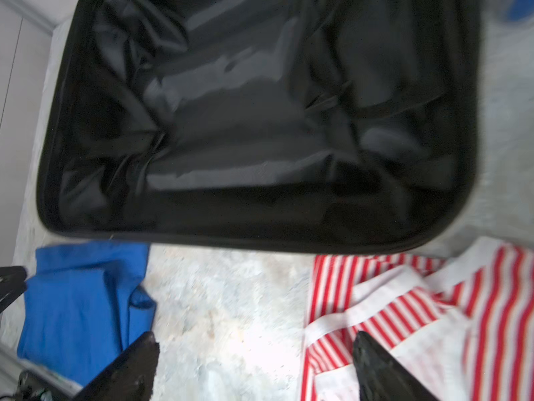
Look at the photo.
### How far off is the red-and-white striped cloth seen at (514,287) from the hand's fingertips? Give it in inches. Return JSON.
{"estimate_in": 8.1}

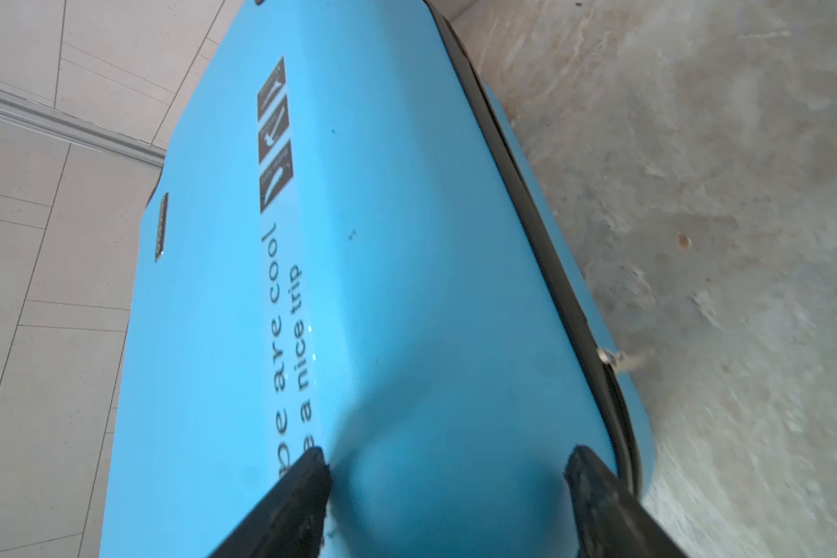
### How far off is the luggage from the hand's fingertips? Give it in inches. Return JSON.
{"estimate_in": 1.7}

